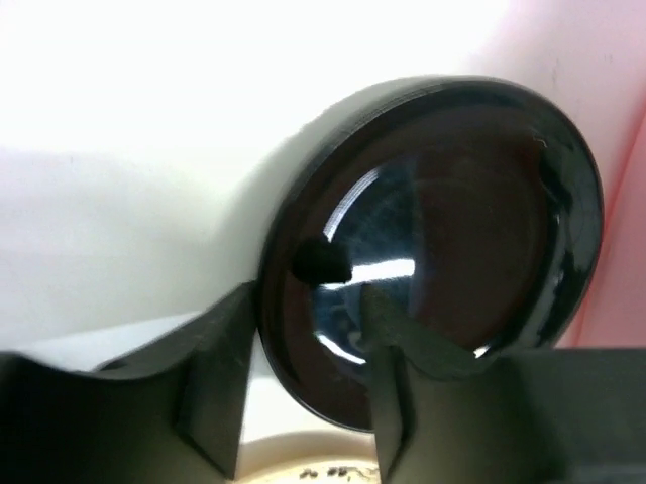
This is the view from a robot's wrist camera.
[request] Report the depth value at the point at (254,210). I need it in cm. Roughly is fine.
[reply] I'd estimate 14 cm.
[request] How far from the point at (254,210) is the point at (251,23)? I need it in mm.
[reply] Close to 58 mm.
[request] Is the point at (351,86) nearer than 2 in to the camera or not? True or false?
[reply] false
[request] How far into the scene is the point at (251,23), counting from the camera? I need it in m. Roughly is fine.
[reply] The point at (251,23) sits about 0.12 m away.
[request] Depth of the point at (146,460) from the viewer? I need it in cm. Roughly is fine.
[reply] It's 6 cm away.
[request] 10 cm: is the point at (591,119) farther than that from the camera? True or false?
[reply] true
